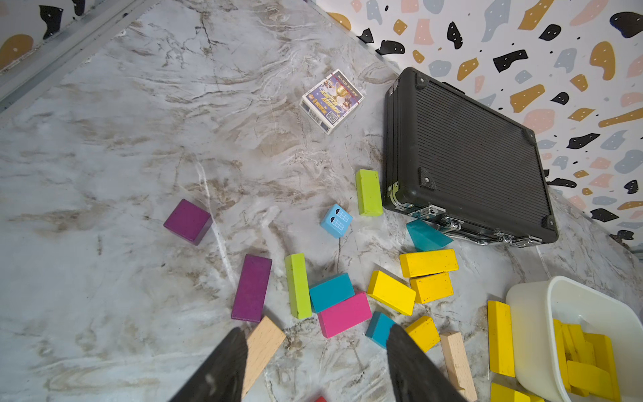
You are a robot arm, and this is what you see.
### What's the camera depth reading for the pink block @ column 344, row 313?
25.4 cm

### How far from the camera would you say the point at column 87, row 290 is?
19.7 cm

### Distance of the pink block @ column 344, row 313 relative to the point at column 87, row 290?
24.3 cm

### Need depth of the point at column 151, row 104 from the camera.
25.9 cm

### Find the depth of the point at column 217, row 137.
27.4 cm

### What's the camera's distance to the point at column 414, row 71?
33.8 cm

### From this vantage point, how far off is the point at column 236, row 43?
32.1 cm

